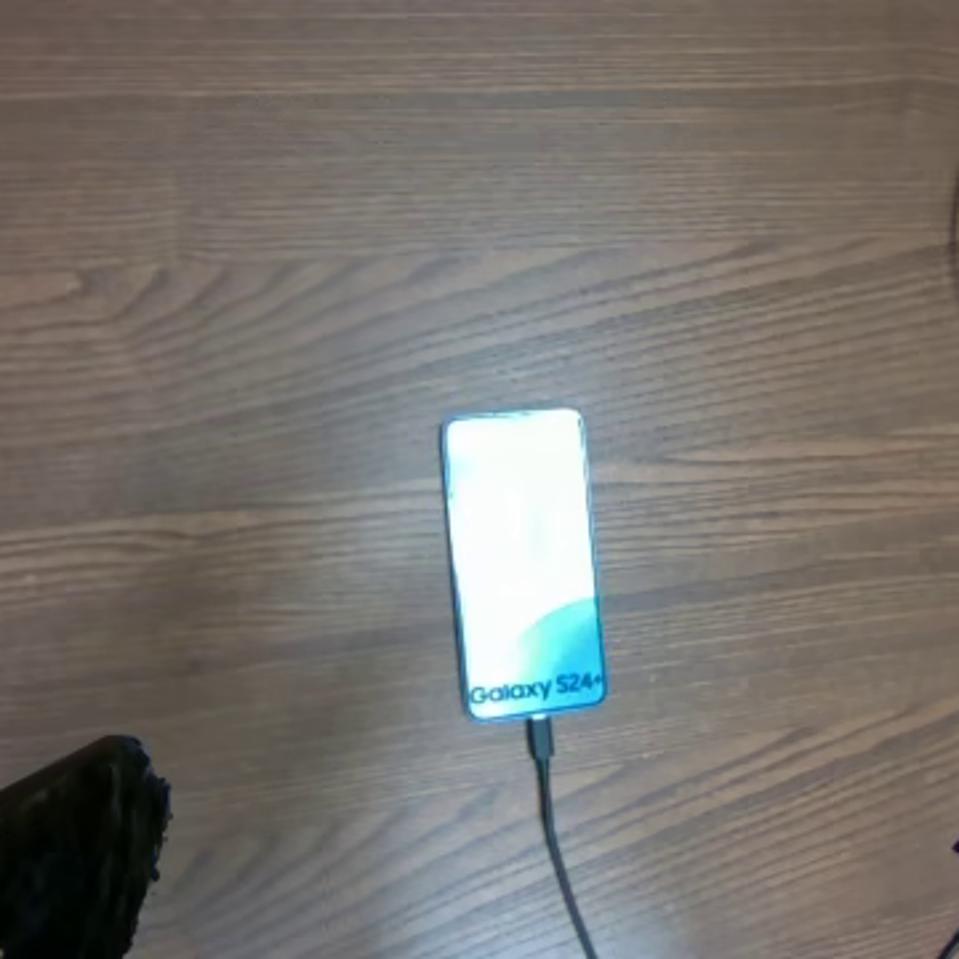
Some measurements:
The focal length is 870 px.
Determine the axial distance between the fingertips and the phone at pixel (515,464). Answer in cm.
around 34.2 centimetres
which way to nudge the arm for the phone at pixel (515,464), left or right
left
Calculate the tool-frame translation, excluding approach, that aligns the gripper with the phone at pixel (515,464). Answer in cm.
left 3.4 centimetres; down 12.1 centimetres
